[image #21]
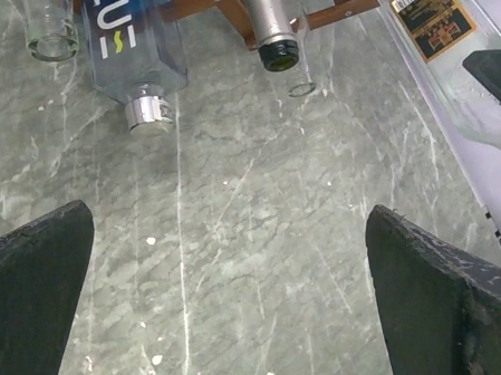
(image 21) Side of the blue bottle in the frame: left.
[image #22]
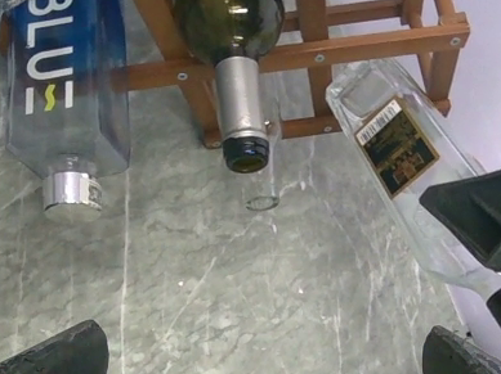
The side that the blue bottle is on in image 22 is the left.
